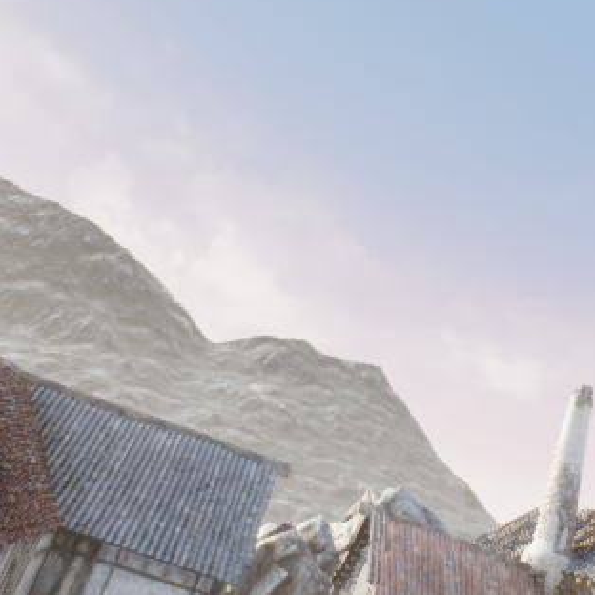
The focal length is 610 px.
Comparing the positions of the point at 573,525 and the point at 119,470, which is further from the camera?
the point at 573,525

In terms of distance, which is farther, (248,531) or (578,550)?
(578,550)

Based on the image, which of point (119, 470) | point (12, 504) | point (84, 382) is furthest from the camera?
point (84, 382)

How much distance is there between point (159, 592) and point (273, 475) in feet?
13.4

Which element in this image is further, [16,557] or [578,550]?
[578,550]

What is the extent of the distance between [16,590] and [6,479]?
10.4 ft

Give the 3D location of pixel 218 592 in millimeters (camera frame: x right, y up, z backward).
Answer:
(-1848, -7349, -15259)

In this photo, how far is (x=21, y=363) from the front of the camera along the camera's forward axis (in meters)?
80.1

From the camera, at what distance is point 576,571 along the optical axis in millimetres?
17529

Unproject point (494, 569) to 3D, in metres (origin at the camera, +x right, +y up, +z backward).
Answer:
(6.22, -8.53, -18.24)

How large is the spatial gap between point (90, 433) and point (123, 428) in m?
0.85

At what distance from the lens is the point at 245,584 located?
956 inches

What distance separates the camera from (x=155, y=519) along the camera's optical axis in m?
15.3

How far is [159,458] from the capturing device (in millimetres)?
16801

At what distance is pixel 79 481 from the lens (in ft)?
51.1

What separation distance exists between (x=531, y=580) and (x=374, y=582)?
5704 mm

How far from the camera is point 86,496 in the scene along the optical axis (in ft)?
50.1

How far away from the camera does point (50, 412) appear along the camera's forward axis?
16.9 m

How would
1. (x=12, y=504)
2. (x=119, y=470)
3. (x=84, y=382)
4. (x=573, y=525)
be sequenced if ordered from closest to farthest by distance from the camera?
(x=12, y=504), (x=119, y=470), (x=573, y=525), (x=84, y=382)

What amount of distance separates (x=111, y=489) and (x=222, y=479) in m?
2.81

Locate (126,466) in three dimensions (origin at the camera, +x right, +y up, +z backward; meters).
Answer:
(-4.27, -4.43, -16.28)

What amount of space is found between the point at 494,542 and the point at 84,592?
1657cm

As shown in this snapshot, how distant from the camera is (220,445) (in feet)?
58.2
